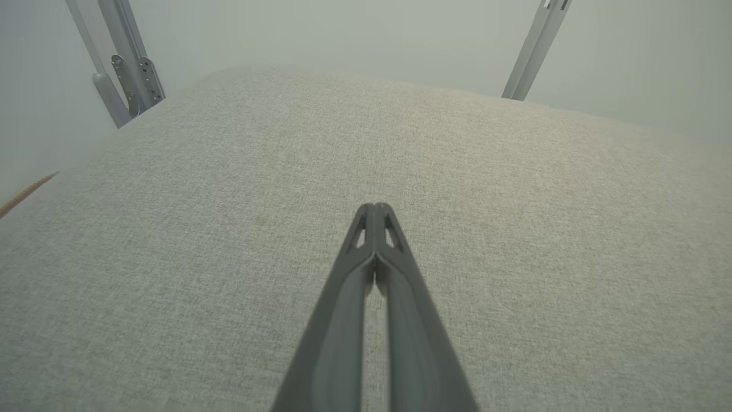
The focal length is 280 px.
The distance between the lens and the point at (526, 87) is 72 cm.
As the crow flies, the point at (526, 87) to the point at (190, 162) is 79 cm.
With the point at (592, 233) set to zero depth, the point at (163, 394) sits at -9 cm.
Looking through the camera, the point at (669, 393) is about 14 cm away.
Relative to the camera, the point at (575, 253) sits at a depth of 19 cm.
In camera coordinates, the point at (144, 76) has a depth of 69 cm.
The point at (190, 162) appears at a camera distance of 22 cm.
